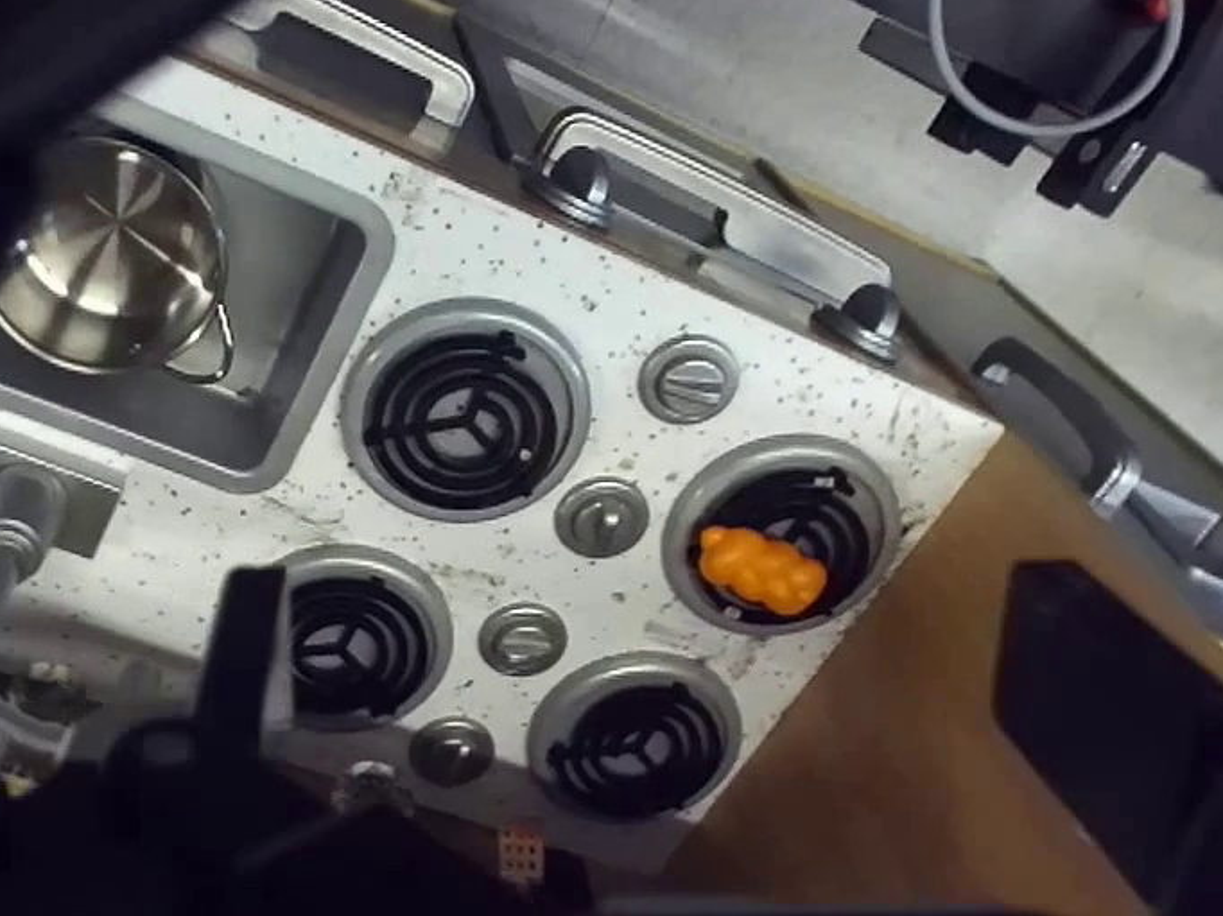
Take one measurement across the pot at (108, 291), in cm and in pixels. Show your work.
Real size ≈ 12.3 cm
Edge pixels: (103, 372), (123, 138)
Size in pixels = √((123 - 103)² + (372 - 138)²) = 235 px
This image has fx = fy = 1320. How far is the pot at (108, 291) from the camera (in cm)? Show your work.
Depth = focal length · real size / size in pixels = 1320 · 12.3 / 235 = 69.1 cm
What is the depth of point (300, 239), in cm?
68.9
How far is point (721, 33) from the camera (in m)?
1.22
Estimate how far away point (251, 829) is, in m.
0.10
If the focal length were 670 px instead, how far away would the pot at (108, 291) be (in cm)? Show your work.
Depth = focal length · real size / size in pixels = 670 · 12.3 / 235 = 35.1 cm
